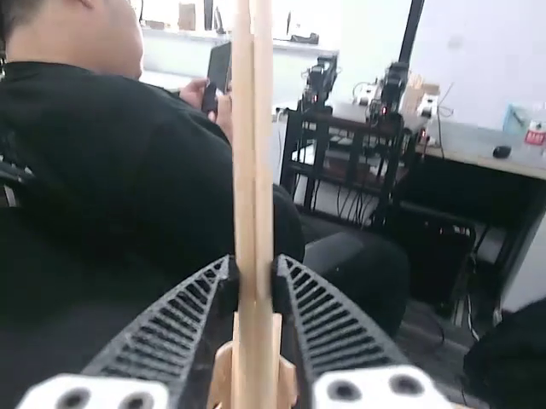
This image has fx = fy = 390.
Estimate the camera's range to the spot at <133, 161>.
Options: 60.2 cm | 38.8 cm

38.8 cm

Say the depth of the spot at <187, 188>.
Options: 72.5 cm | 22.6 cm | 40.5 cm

40.5 cm

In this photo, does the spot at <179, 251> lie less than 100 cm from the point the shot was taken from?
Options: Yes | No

Yes

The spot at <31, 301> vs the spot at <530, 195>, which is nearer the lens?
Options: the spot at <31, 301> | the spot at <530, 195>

the spot at <31, 301>

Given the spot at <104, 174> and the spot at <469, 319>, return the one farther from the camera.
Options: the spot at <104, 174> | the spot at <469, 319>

the spot at <469, 319>

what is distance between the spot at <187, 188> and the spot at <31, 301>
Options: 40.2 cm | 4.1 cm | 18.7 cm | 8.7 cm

18.7 cm

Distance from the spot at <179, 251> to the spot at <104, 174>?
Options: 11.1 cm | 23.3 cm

11.1 cm

